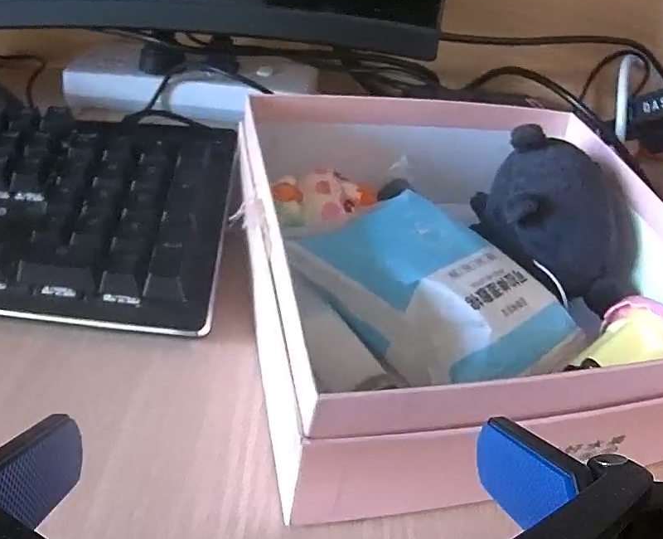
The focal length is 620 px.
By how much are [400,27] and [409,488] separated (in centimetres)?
23.3

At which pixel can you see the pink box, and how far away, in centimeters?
(413, 468), 18.5 centimeters

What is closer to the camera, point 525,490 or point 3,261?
point 525,490

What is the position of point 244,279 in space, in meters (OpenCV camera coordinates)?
(-0.041, 0.004, 0.290)

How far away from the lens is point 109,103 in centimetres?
40.8

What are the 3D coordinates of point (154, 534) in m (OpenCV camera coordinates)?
(-0.057, 0.088, 0.186)

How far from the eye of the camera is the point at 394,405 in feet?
0.540

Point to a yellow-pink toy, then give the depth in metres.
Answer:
(648,333), 0.225 metres

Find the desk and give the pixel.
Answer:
(126, 412)

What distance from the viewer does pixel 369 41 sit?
0.317 meters

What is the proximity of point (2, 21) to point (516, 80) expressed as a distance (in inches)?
14.26

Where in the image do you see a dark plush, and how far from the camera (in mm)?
[565,213], 267 mm

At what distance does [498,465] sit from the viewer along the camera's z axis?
0.122 meters

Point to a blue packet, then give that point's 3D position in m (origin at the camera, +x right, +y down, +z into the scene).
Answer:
(433, 288), at (0.038, 0.007, 0.228)

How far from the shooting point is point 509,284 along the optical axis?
245mm

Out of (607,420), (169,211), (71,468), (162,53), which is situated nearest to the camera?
(71,468)

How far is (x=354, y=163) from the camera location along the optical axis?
0.329 m

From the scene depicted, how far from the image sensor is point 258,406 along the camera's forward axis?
235 millimetres

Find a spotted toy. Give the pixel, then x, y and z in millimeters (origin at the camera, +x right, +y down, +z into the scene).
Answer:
[325, 192], at (-3, -36, 292)

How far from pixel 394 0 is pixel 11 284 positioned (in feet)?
0.770

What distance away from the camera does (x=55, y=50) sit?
430 millimetres

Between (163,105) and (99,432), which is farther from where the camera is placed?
(163,105)

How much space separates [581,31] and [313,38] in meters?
0.237
